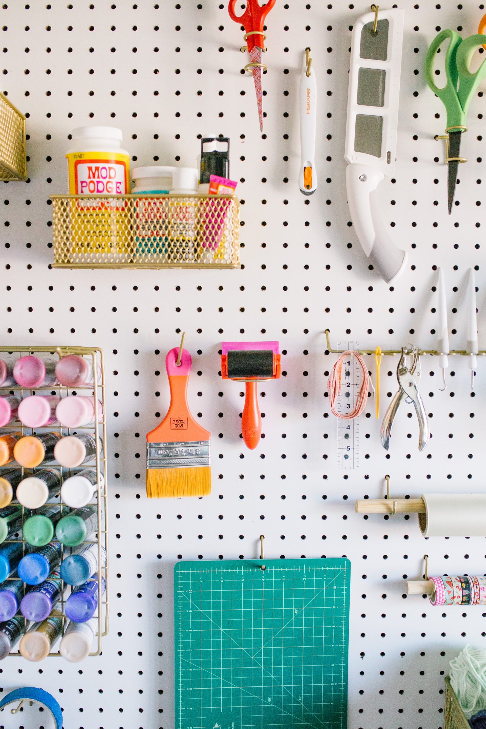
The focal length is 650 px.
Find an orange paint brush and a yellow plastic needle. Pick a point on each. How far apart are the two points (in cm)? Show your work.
Orange paint brush: pixel (178, 442), depth ≈ 76.0 cm
Yellow plastic needle: pixel (377, 379), depth ≈ 78.2 cm
Difference in the image plane ≈ 25.0 cm
Depth difference = 78.2 - 76.0 = 2.2 cm
Distance = √(difference in the image plane² + depth difference²) = √(25.0² + 2.2²) = 25.1 cm
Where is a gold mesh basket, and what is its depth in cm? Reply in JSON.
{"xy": [145, 231], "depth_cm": 69.1}
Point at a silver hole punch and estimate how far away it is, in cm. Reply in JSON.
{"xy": [408, 396], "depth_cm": 76.9}
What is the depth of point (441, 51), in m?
0.765
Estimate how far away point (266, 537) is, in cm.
80.8
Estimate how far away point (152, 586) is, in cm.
80.8
